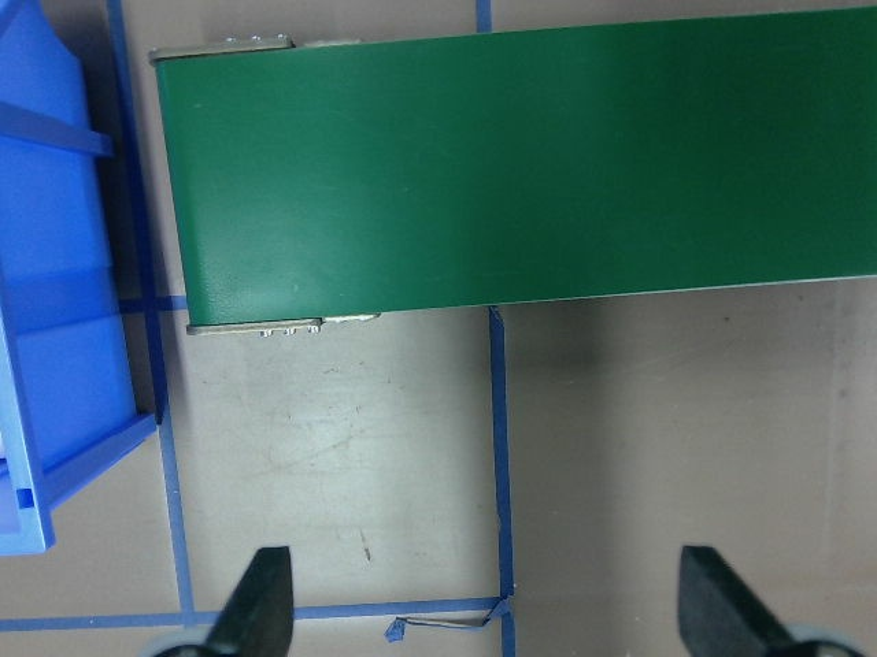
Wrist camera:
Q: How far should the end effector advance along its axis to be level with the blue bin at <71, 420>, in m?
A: ~0.207 meters
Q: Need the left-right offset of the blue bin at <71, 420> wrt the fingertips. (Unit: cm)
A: left by 23.0 centimeters
